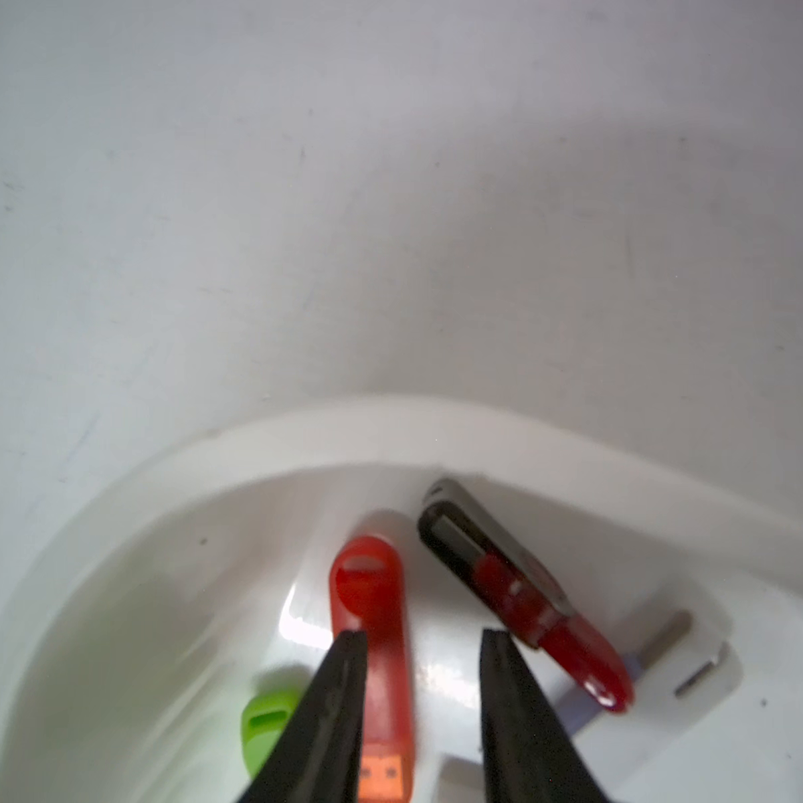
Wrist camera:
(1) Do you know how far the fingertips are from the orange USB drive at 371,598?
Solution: around 15 mm
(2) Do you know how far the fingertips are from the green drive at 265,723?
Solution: around 47 mm
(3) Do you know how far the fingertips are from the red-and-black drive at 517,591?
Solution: around 25 mm
